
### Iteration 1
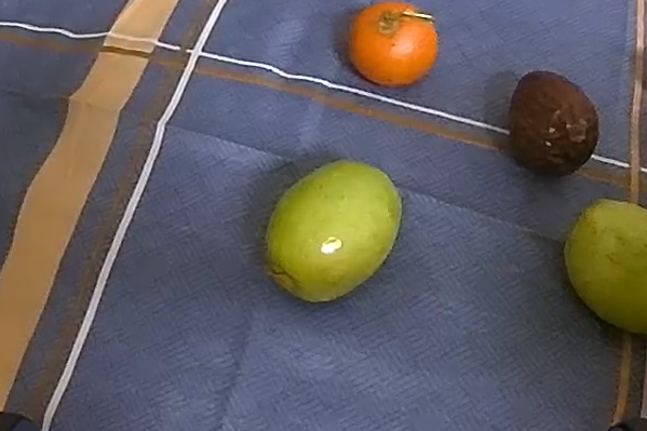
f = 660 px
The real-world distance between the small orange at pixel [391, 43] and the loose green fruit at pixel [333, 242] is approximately 8.8 centimeters.

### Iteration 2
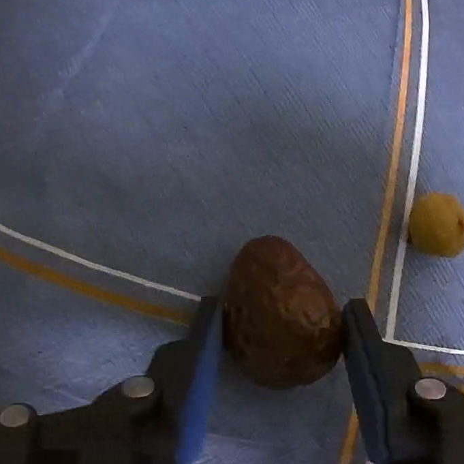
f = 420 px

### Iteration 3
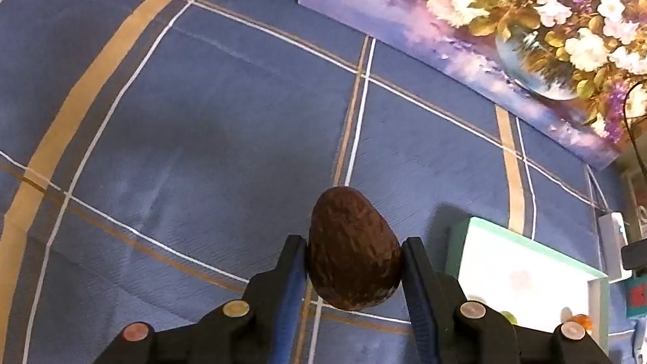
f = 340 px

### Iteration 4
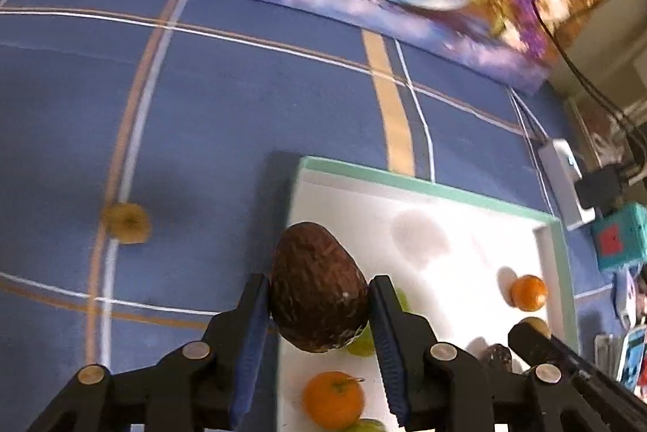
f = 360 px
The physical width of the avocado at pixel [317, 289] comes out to 3.1 centimeters.

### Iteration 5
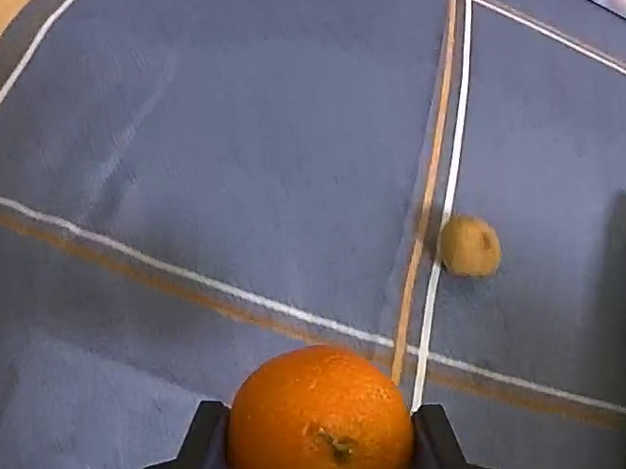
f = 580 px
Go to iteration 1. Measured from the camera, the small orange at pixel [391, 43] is 24.6 centimeters away.
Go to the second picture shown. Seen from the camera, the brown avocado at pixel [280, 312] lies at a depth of 10.5 centimeters.
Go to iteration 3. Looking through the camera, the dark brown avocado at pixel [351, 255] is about 10.1 centimeters away.
